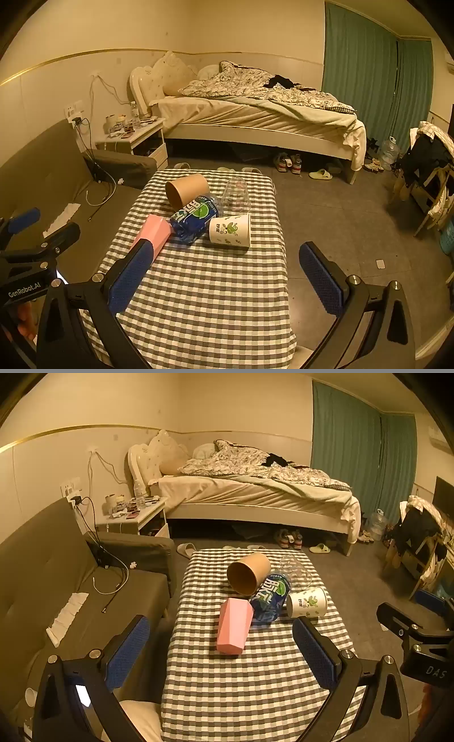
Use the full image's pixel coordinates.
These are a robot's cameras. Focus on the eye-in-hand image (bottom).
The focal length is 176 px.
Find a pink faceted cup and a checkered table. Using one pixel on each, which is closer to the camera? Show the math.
Pink faceted cup: at (234, 626), depth ≈ 29.8 cm
Checkered table: at (241, 685), depth ≈ 25.4 cm
Compare the depths: 25.4 < 29.8
Answer: checkered table
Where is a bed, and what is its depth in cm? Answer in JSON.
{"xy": [255, 494], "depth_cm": 130.3}
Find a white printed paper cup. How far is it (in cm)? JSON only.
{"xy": [307, 602], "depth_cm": 33.2}
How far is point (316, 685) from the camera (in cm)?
23.5
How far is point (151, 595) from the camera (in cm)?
70.9
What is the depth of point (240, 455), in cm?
163.8
